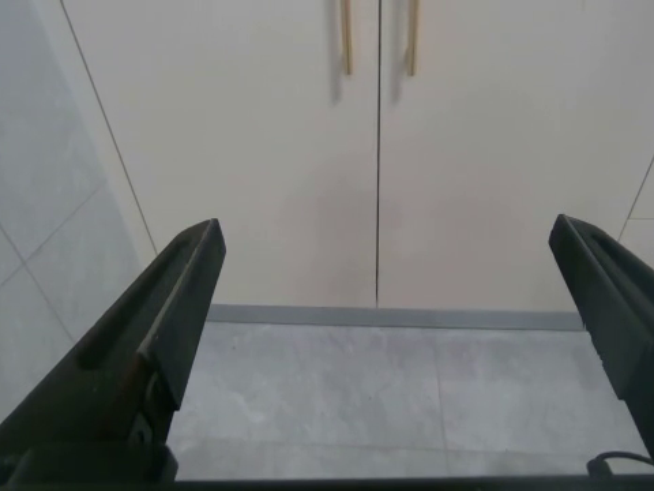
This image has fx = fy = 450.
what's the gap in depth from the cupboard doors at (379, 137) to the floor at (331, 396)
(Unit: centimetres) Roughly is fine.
22

